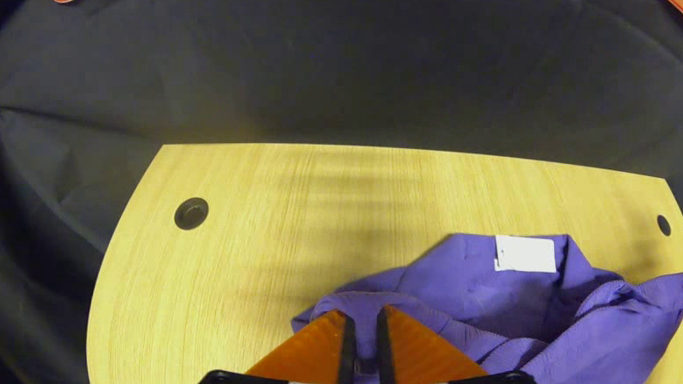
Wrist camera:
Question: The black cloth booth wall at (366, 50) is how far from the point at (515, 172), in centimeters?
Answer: 32.3

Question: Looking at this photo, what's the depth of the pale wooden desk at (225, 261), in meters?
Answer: 0.336

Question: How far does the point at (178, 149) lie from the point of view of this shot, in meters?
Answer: 0.494

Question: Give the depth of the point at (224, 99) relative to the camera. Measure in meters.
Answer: 0.351

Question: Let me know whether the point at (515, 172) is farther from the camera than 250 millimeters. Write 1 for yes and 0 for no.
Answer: 1

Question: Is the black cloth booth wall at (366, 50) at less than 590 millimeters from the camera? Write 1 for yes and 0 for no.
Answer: 1

